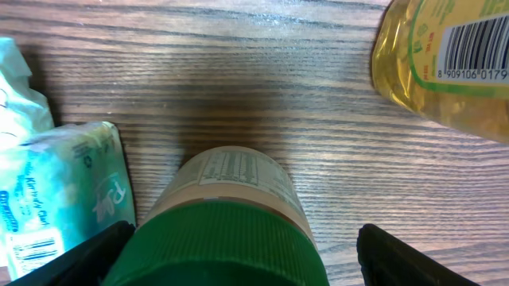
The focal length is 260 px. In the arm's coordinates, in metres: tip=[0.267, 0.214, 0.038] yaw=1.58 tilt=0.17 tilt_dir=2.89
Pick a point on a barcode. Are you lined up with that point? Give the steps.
Barcode: pixel (445, 64)
Spot straight below the gripper: (248, 183)
Gap right in the picture ≈ 0.061 m
Gap up in the picture ≈ 0.061 m
Picture right, in the arm's axes = (cos(yaw), sin(yaw)) = (cos(1.58), sin(1.58)) = (-0.009, 1.000)
Picture up, in the arm's axes = (-sin(yaw), cos(yaw)) = (-1.000, -0.009)
Move = gap right × picture right + gap up × picture up = 0.061 × (-0.009, 1.000) + 0.061 × (-1.000, -0.009) = (-0.062, 0.060) m
Goal = tip + move = (0.267, 0.214) + (-0.062, 0.060) = (0.205, 0.274) m
Distance to move = √((-0.062)² + 0.060²) = 0.086 m
Lined up (within 0.02 m)? 0.086 ≥ 0.02, so no
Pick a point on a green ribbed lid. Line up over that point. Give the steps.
Green ribbed lid: pixel (231, 237)
Spot straight below the gripper: (248, 183)
Gap right in the picture ≈ -0.006 m
Gap up in the picture ≈ 0.019 m, after correcting for the viewing angle (in raw pixels, the point is below the landing spot)
Picture right, in the arm's axes = (cos(yaw), sin(yaw)) = (cos(1.58), sin(1.58)) = (-0.009, 1.000)
Picture up, in the arm's axes = (-sin(yaw), cos(yaw)) = (-1.000, -0.009)
Move = gap right × picture right + gap up × picture up = -0.006 × (-0.009, 1.000) + 0.019 × (-1.000, -0.009) = (-0.019, -0.006) m
Goal = tip + move = (0.267, 0.214) + (-0.019, -0.006) = (0.248, 0.208) m
Distance to move = √((-0.019)² + (-0.006)²) = 0.01992 m
Already lined up (within 0.02 m)? 0.01992 < 0.02, so yes
